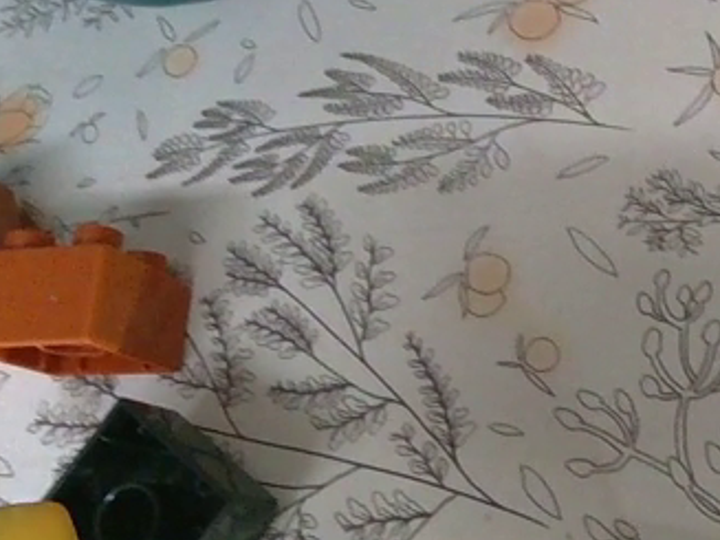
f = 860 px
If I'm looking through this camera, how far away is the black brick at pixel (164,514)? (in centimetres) 16.1 cm
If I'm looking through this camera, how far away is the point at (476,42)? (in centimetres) 19.2 cm
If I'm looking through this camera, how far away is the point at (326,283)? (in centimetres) 18.8 cm
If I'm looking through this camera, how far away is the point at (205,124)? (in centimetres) 21.2 cm
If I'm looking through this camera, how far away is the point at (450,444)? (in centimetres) 16.8 cm
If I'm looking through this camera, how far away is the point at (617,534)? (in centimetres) 15.2 cm
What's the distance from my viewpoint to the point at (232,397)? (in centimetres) 18.8 cm
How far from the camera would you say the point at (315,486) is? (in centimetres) 17.5 cm
